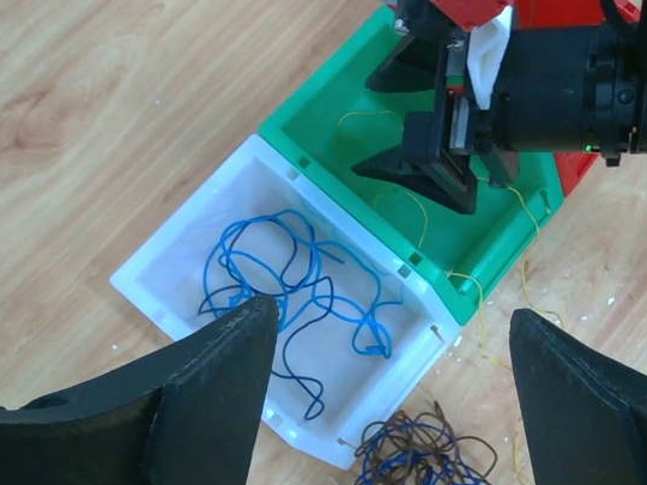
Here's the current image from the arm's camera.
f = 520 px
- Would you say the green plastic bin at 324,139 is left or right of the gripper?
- Left.
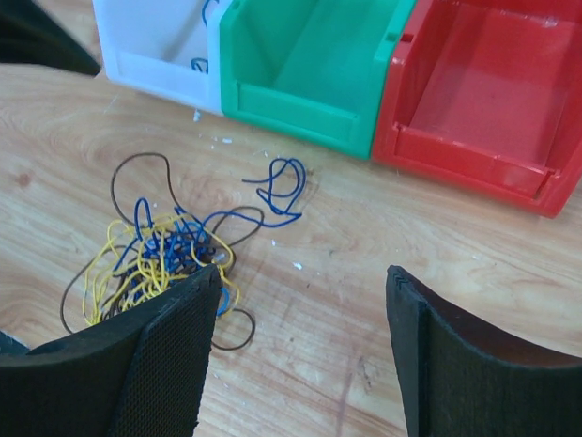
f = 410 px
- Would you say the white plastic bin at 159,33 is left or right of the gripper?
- Left.
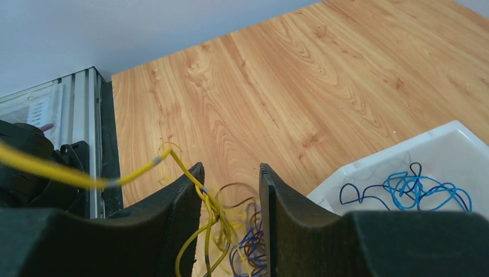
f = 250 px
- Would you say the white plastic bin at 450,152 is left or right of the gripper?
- Right.
